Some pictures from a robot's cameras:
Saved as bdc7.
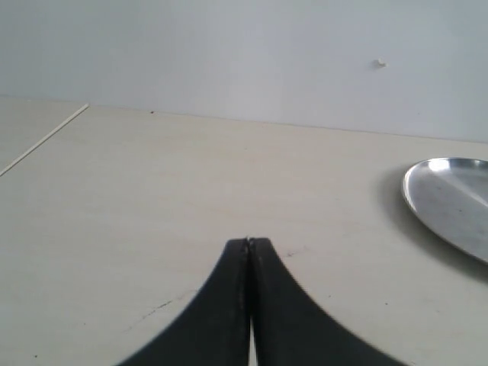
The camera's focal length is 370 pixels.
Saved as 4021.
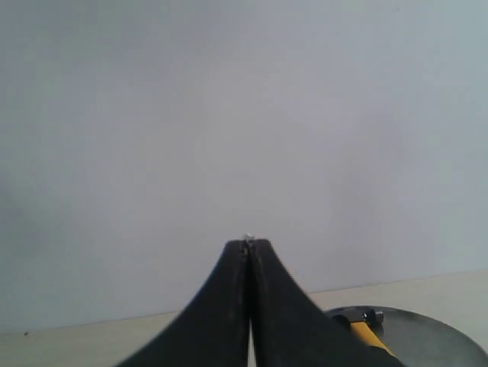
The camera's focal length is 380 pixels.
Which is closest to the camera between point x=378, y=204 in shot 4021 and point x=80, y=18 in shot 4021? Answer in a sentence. Comparing point x=378, y=204 in shot 4021 with point x=80, y=18 in shot 4021, the nearer to the camera is point x=80, y=18 in shot 4021.
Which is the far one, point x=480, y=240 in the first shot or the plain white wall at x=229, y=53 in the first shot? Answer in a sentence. Of point x=480, y=240 in the first shot and the plain white wall at x=229, y=53 in the first shot, the more distant from the viewpoint is the plain white wall at x=229, y=53 in the first shot.
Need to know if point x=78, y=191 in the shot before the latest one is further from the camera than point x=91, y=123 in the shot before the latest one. No
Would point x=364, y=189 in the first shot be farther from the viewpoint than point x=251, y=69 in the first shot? No
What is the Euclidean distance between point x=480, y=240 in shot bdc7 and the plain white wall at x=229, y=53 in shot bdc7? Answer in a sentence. The distance from point x=480, y=240 in shot bdc7 to the plain white wall at x=229, y=53 in shot bdc7 is 44.7 cm.
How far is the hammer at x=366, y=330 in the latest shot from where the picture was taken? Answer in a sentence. Looking through the camera, the hammer at x=366, y=330 in the latest shot is about 57.1 cm away.
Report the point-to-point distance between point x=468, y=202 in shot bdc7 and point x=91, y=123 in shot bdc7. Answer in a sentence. A string stretched from point x=468, y=202 in shot bdc7 to point x=91, y=123 in shot bdc7 would measure 58.9 cm.
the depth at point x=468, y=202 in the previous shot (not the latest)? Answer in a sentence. The z-distance from the camera to point x=468, y=202 in the previous shot (not the latest) is 50.2 cm.
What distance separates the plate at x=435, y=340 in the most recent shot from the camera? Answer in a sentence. Measured from the camera, the plate at x=435, y=340 in the most recent shot is 56.9 cm away.
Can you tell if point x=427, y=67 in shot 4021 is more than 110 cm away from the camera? No
